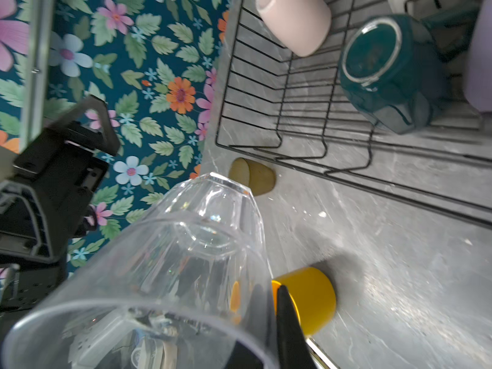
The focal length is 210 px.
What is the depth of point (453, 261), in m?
0.228
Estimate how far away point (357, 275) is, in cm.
30.0
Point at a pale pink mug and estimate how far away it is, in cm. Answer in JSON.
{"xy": [296, 19], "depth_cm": 30.3}
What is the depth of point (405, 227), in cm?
26.2
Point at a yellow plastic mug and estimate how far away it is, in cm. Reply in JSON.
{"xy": [307, 282], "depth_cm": 30.6}
